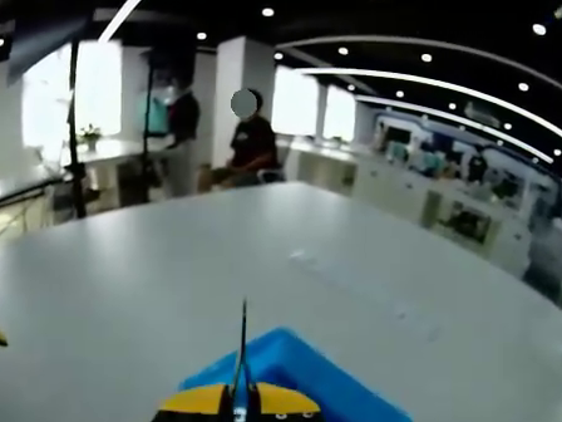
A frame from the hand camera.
The point at column 133, row 84 is how far from the camera? Answer in meters. Round it. -> About 3.1 m.
Depth estimate for the point at column 284, row 83, please. Answer in meters. Round it. -> About 4.5 m.
What is the distance between the camera and the point at column 131, row 275? Answer in meters. Round it. -> About 0.4 m.
At what distance from the camera does the point at column 412, row 112 appear? Answer in meters. Round it. -> About 5.1 m.
I'd like to know which is nearer the camera: the point at column 290, row 351 or the point at column 452, row 265. -> The point at column 290, row 351.
